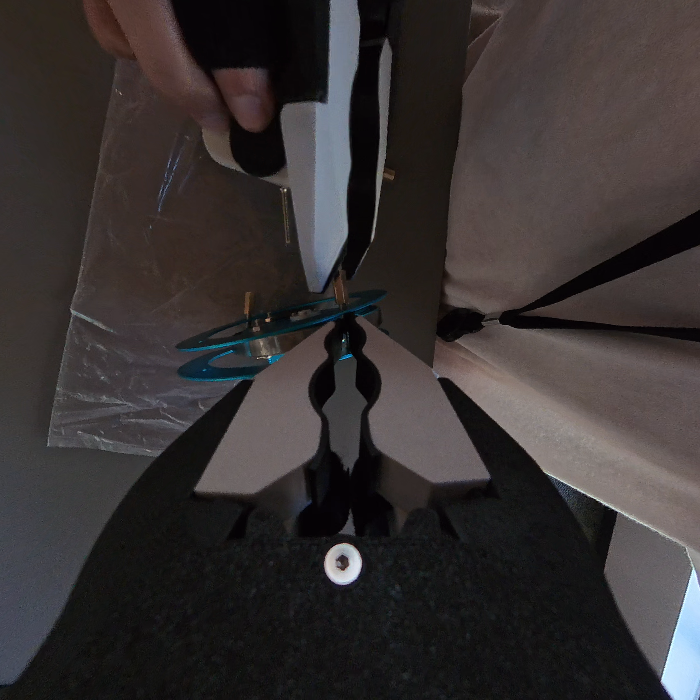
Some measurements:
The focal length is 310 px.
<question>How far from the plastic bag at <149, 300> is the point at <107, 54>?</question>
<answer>6.0 in</answer>
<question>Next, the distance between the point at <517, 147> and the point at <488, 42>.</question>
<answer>3.4 in</answer>
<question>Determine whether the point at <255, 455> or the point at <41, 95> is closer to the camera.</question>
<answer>the point at <255, 455></answer>
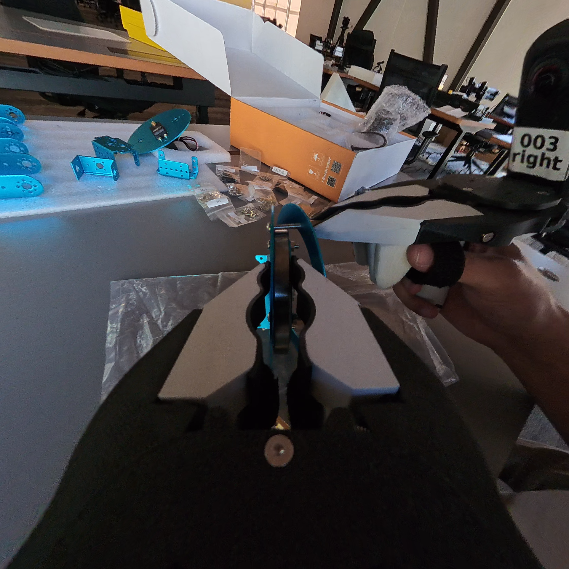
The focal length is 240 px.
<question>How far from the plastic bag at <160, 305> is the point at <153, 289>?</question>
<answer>0.8 in</answer>
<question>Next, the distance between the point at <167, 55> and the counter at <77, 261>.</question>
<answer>51.4 in</answer>
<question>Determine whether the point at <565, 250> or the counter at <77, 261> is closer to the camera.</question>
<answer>the counter at <77, 261></answer>
